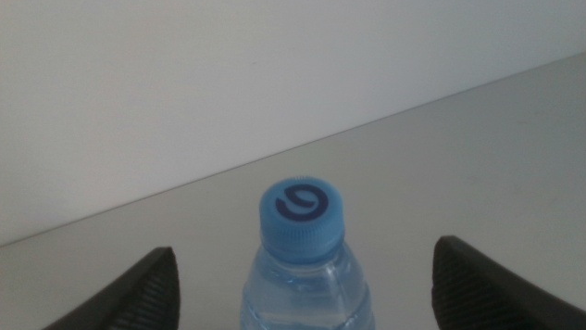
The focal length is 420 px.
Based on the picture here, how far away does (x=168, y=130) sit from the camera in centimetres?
37.5

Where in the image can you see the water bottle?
[304,258]

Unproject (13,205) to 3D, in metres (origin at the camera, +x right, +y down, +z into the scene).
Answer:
(-0.232, 0.033, 0.350)

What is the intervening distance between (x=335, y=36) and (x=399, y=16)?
0.252 ft

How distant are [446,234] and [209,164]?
9.01 inches

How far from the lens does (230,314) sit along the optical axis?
29.7 centimetres

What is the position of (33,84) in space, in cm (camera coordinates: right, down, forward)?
(-18.7, -5.8, 30.5)

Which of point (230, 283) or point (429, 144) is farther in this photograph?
point (429, 144)

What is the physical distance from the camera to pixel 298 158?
0.435 m

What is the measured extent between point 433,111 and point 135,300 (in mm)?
463

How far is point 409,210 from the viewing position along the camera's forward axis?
14.52 inches

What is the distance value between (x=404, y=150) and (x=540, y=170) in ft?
0.418

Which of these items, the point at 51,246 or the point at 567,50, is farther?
the point at 567,50

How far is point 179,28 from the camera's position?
1.086 ft

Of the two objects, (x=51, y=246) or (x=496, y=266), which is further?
(x=51, y=246)

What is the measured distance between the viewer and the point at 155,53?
0.333 meters

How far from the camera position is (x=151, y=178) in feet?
1.299

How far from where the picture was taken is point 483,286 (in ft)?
0.298
